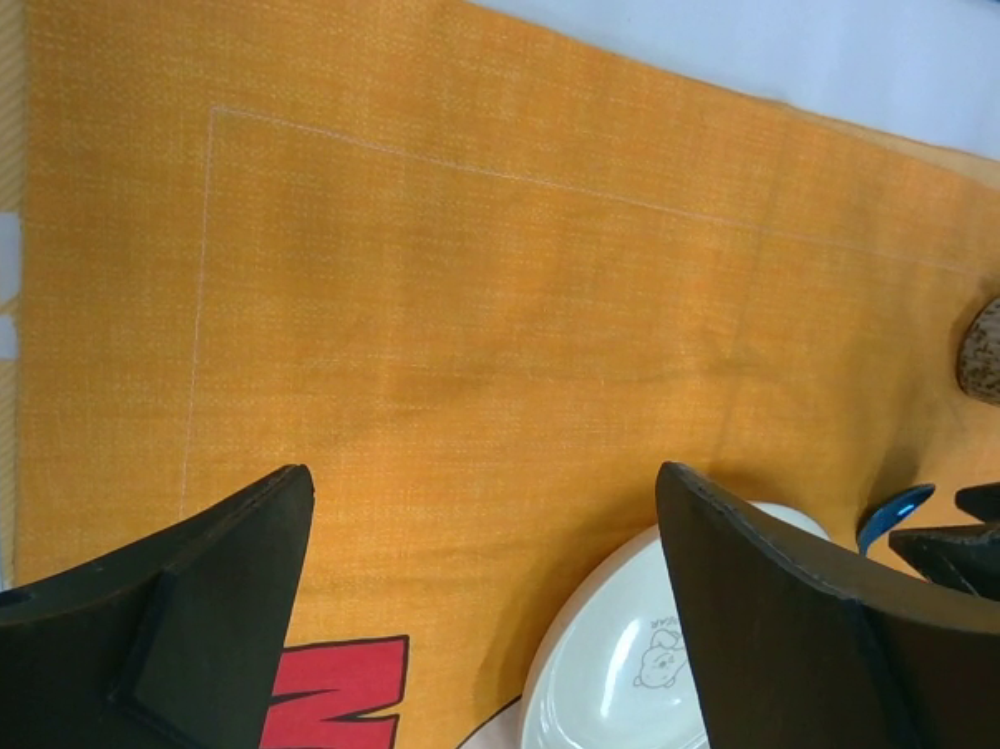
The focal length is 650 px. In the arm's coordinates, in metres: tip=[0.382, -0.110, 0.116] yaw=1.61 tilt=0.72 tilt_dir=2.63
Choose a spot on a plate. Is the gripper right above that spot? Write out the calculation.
Plate: at (634, 696)
Where the gripper would land: (373, 387)
Error right in the picture: about 0.133 m
Error up in the picture: about -0.185 m
Picture right, in the arm's axes = (cos(yaw), sin(yaw)) = (cos(1.61), sin(1.61)) = (-0.039, 0.999)
Picture up, in the arm's axes = (-sin(yaw), cos(yaw)) = (-0.999, -0.039)
Move = error right * picture right + error up * picture up = 0.133 * (-0.039, 0.999) + (-0.185) * (-0.999, -0.039) = (0.180, 0.140) m
New position = tip + move = (0.382, -0.110) + (0.180, 0.140) = (0.562, 0.030) m
Length of the move = sqrt(0.180^2 + 0.140^2) = 0.228 m
Lined up (within 0.02 m)? 0.228 >= 0.02, so no
